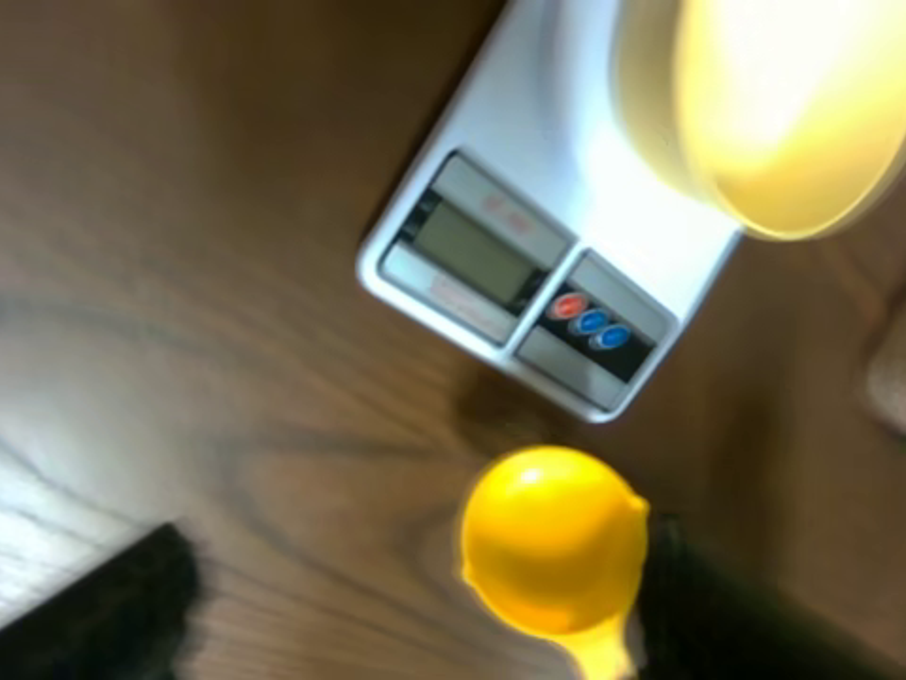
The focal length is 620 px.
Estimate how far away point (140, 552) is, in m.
0.08
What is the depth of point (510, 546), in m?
0.22
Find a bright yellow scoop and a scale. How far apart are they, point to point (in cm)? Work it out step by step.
Bright yellow scoop: at (555, 512), depth ~ 21.4 cm
Scale: at (538, 252), depth ~ 25.2 cm
Offset in the image plane ~ 9.6 cm
Depth offset = 25.2 - 21.4 = 3.8 cm
Straight-line distance = sqrt(offset in the image plane**2 + depth offset**2) = sqrt(9.6**2 + 3.8**2) = 10.3 cm
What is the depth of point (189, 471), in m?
0.24
